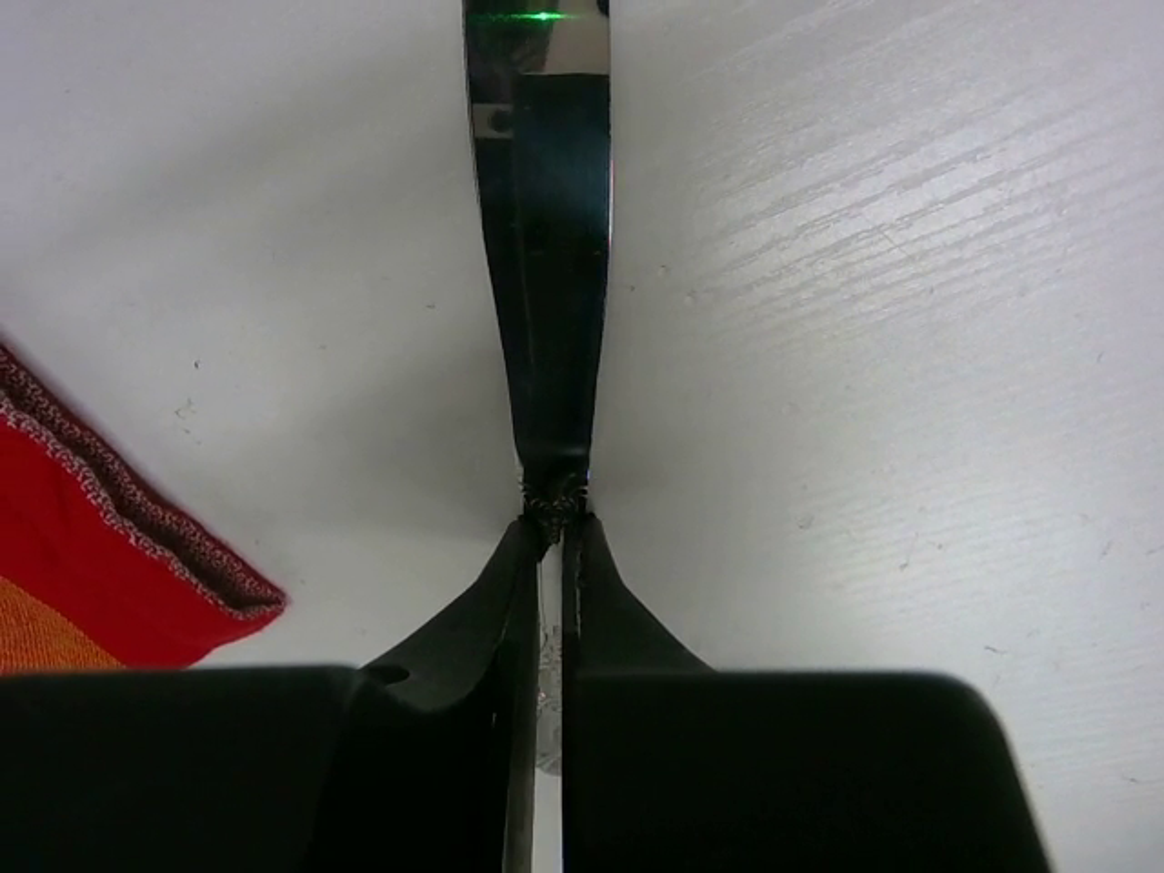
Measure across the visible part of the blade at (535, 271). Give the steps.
Physical size ~ 1.8 cm
Edge pixels: (489, 272), (606, 270)
Size in pixels = sqrt((606 - 489)**2 + (272 - 270)**2) = 117 px
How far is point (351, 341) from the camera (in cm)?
12.6
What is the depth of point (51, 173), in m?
0.111
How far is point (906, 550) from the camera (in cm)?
14.8
